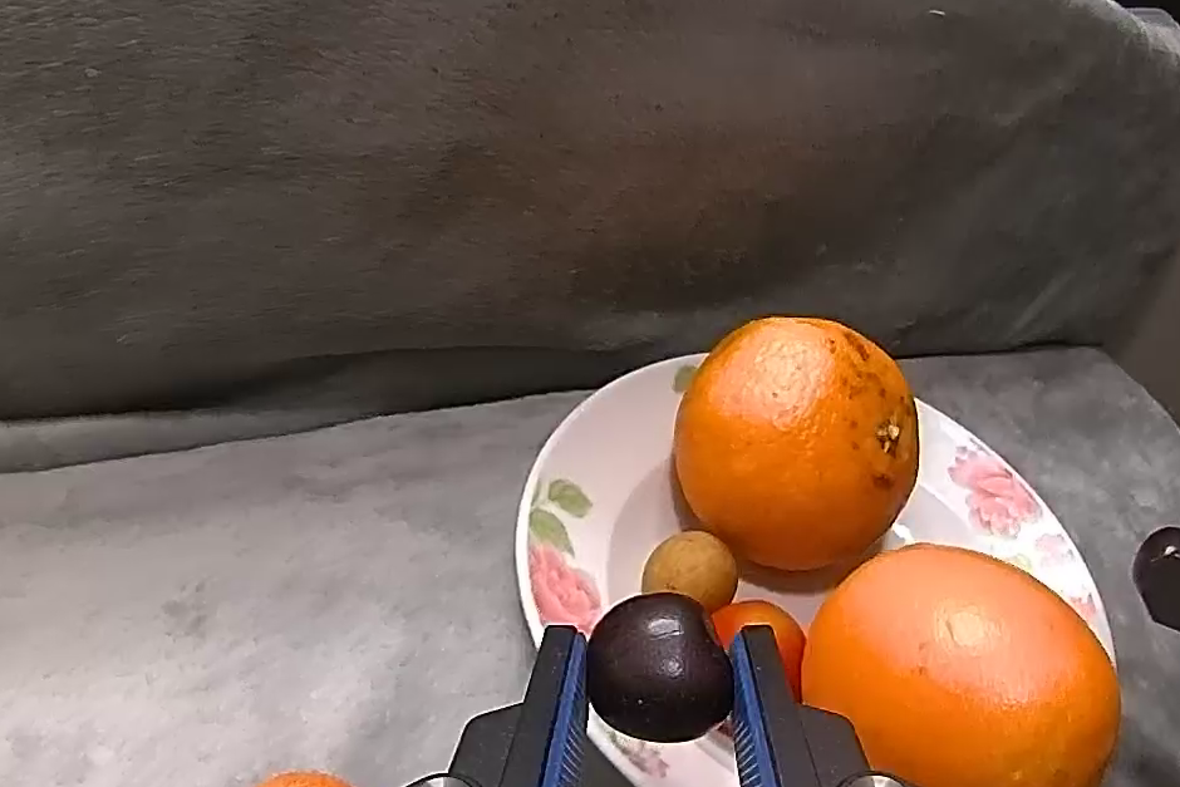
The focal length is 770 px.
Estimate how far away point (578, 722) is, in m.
0.103
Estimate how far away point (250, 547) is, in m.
0.191
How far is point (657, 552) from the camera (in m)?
0.203
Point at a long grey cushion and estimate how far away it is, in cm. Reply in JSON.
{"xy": [35, 678], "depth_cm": 14.1}
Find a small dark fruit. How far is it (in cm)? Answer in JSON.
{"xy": [657, 678], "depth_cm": 11.2}
